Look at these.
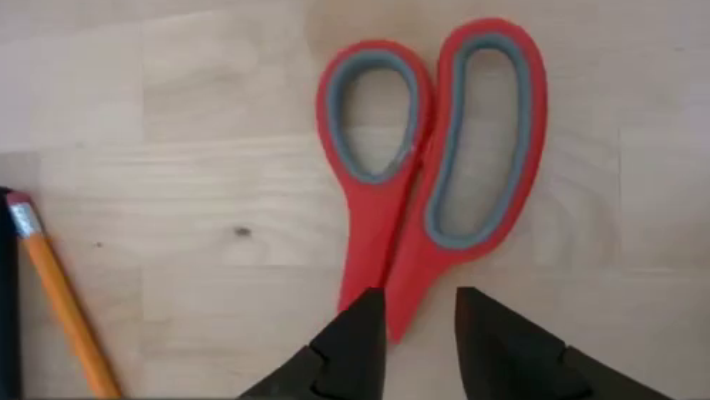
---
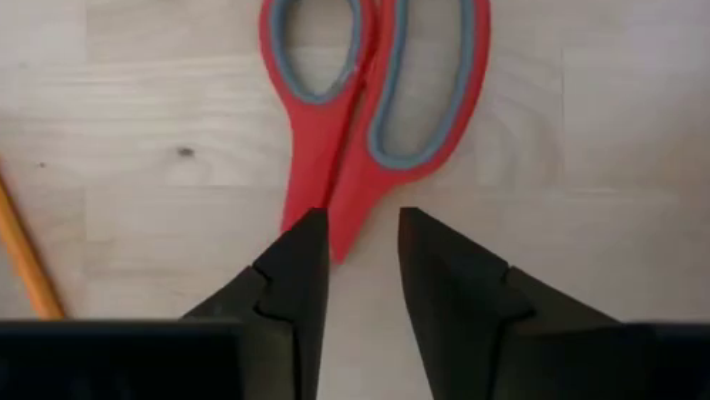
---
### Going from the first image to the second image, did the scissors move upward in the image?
yes

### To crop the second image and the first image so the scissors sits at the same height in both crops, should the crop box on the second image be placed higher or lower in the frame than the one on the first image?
higher

